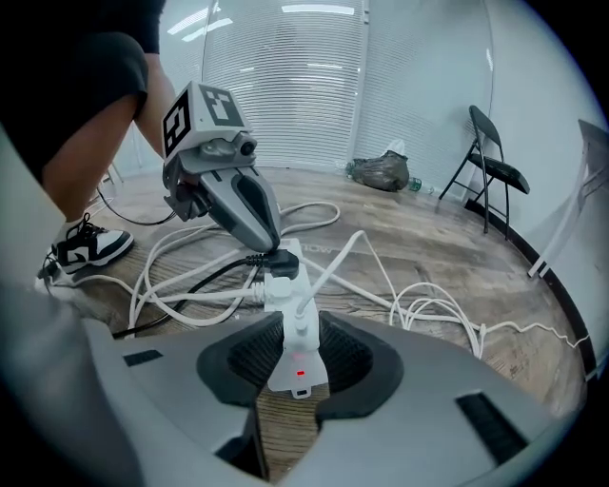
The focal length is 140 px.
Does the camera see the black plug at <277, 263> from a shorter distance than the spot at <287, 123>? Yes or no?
yes

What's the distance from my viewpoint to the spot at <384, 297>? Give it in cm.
19.5

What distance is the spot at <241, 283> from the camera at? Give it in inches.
8.0

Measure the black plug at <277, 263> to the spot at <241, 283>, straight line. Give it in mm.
91

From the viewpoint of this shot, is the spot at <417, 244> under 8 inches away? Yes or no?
no

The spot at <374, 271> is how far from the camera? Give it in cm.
23.7

